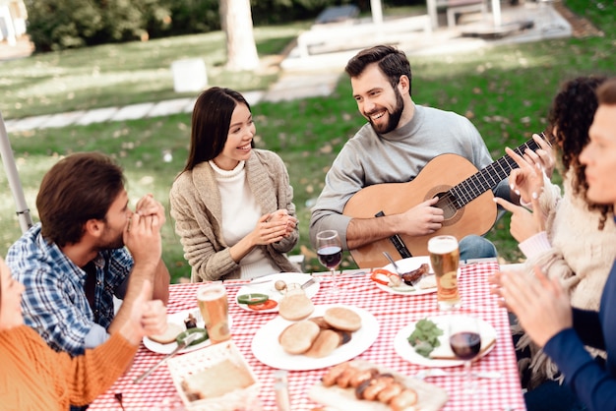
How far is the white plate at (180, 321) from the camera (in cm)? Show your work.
Endpoints: (143, 345), (232, 316)
Actual size ≈ 33.3 cm
Size in the image = √((232 - 143)² + (345 - 316)²) = 94 px
Focal length ≈ 710 px
Distance from the camera = focal length · actual size / size in the image = 710 · 33.3 / 94 = 251.5 cm
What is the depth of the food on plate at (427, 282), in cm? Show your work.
Endpoints: (415, 285), (435, 280)
Actual size ≈ 7.8 cm
Size in the image = √((435 - 415)² + (285 - 280)²) = 21 px
Distance from the camera = focal length · actual size / size in the image = 710 · 7.8 / 21 = 263.7 cm
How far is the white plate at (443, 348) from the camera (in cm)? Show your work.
Endpoints: (393, 340), (495, 340)
Actual size ≈ 31.9 cm
Size in the image = 495 - 393 = 102 px
Distance from the camera = focal length · actual size / size in the image = 710 · 31.9 / 102 = 222.0 cm
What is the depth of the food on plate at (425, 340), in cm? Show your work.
Endpoints: (436, 324), (415, 351)
Actual size ≈ 10.8 cm
Size in the image = √((436 - 415)² + (351 - 324)²) = 34 px
Distance from the camera = focal length · actual size / size in the image = 710 · 10.8 / 34 = 225.5 cm
